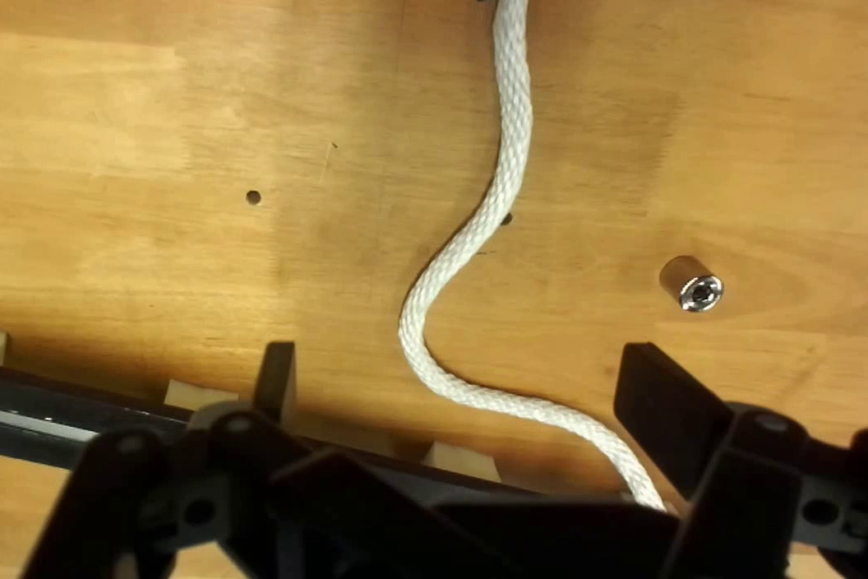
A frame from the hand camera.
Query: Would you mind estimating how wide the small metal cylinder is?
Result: 2.6 centimetres
